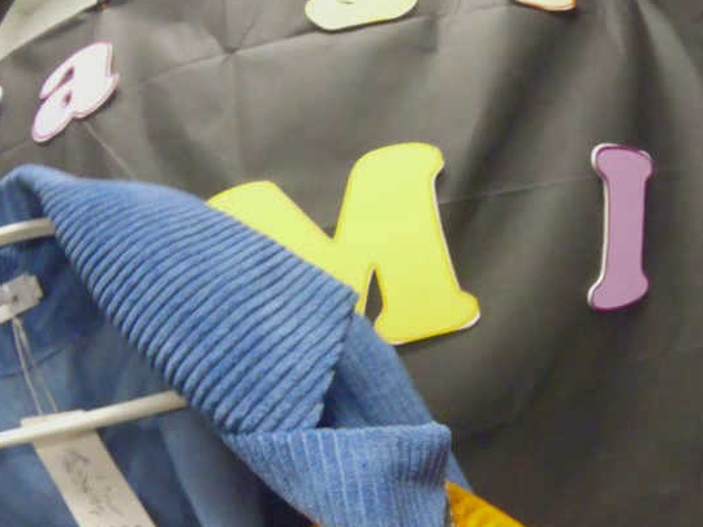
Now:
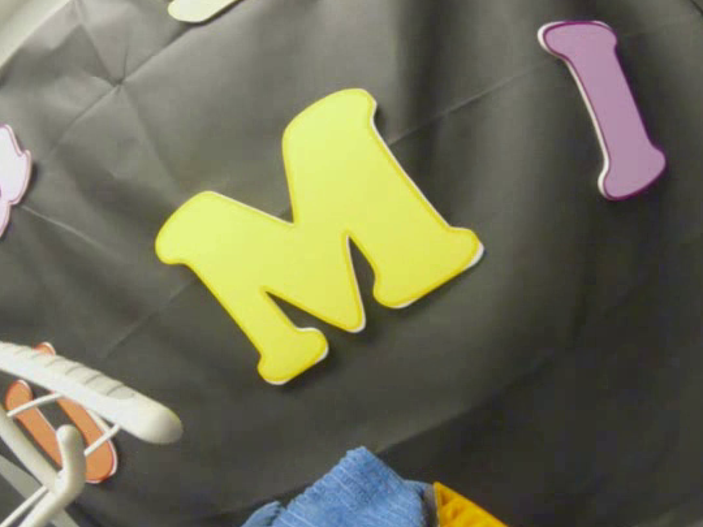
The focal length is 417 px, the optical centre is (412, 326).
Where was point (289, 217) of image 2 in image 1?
[330, 233]
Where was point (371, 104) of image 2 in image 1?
[438, 164]
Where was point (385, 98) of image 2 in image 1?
[452, 162]
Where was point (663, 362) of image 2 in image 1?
[587, 454]
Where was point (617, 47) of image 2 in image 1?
[649, 179]
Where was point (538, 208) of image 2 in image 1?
[534, 295]
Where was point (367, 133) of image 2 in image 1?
[425, 187]
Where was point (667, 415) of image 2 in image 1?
[575, 503]
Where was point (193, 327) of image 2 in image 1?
hidden
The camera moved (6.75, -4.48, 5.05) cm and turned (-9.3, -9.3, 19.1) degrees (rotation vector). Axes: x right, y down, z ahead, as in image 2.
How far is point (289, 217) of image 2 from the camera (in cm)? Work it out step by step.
In image 1: (330, 233)
Lens distortion: too large to triangulate
Depth by eye ≈ 46.2 cm
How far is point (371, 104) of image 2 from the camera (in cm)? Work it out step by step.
In image 1: (438, 164)
Lens distortion: too large to triangulate
Depth by eye ≈ 42.2 cm
